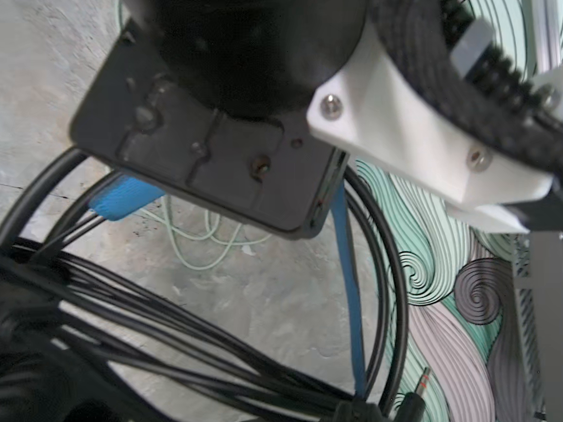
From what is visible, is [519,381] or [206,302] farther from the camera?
[519,381]

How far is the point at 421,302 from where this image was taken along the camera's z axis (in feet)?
2.178

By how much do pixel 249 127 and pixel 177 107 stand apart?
0.067 feet

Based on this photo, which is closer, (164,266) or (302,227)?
(302,227)

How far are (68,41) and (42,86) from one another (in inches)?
2.20

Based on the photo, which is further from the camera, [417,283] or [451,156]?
[417,283]

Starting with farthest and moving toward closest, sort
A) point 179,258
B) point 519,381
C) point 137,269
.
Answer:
point 519,381
point 179,258
point 137,269

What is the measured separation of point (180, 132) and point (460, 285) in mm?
647

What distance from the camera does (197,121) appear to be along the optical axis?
9.8 cm

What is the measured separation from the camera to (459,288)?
1.955 feet

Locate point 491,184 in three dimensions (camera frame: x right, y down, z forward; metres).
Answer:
(0.062, -0.008, 0.087)

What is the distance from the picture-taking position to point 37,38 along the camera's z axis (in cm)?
40.5

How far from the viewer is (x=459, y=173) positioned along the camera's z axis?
0.094 m

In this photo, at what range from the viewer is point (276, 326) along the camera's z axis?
542mm

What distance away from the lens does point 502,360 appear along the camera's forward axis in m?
0.540

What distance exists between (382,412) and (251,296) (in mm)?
383

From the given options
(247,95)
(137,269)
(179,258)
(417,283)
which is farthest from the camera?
(417,283)

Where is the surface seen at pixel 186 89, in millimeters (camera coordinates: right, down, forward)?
(-23, -29, 96)

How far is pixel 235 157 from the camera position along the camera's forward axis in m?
0.094

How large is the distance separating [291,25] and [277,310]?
51.4 centimetres

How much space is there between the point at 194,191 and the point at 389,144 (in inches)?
2.13

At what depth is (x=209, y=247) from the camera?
1.604 ft

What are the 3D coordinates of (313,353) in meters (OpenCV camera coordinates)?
(0.061, 0.242, 0.584)
